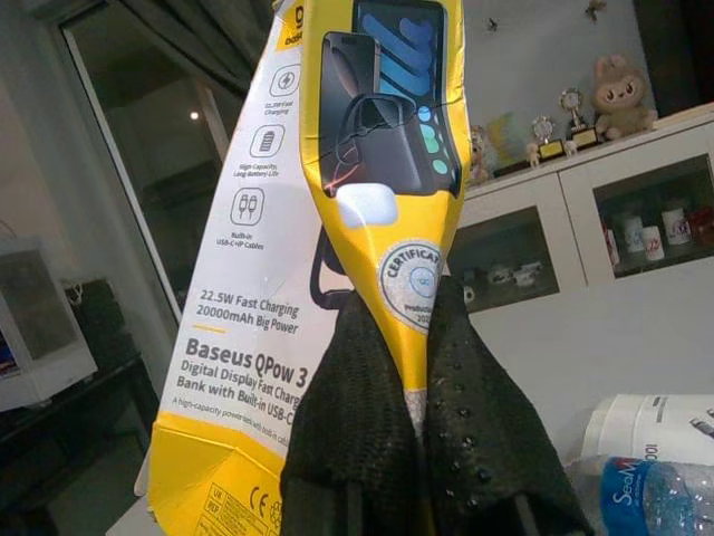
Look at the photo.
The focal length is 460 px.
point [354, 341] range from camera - 7 centimeters
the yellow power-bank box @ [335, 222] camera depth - 8 centimeters
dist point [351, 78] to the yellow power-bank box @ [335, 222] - 3 centimeters
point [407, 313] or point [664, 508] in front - point [407, 313]
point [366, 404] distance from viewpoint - 6 centimeters
